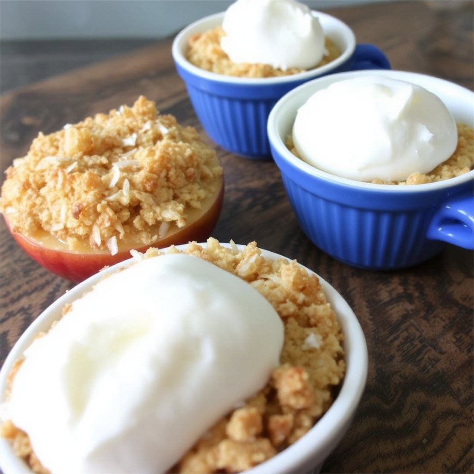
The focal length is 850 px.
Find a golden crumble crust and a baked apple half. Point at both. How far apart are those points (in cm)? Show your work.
Golden crumble crust: pixel (224, 65), depth ~ 42.3 cm
Baked apple half: pixel (104, 258), depth ~ 34.0 cm
Offset in the image plane ~ 10.4 cm
Depth offset = 42.3 - 34.0 = 8.3 cm
Straight-line distance = sqrt(offset in the image plane**2 + depth offset**2) = sqrt(10.4**2 + 8.3**2) = 13.3 cm
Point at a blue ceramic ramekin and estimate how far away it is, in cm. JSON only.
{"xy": [257, 97], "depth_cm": 41.1}
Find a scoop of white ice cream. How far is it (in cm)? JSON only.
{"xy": [375, 129], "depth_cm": 34.6}
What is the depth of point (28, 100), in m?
0.495
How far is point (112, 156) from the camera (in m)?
0.358
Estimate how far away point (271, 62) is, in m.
0.415
